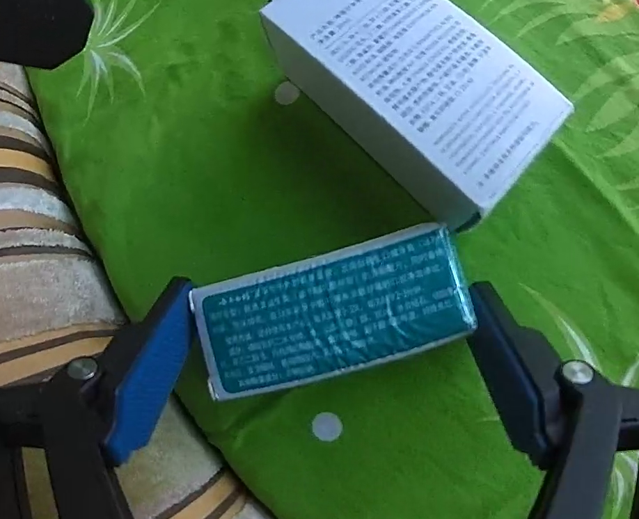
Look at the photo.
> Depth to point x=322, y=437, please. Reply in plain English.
As far as I can tell, point x=322, y=437 is 12.9 centimeters from the camera.
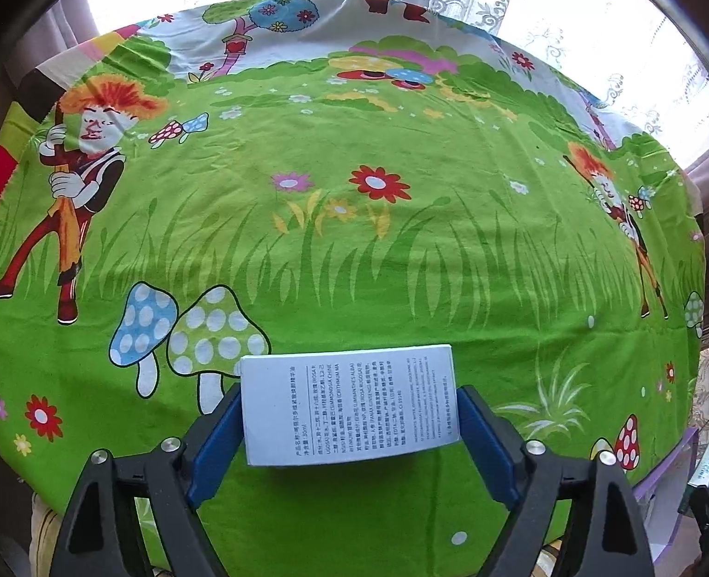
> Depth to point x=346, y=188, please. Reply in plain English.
As far as I can tell, point x=346, y=188 is 17.6 centimeters from the camera.
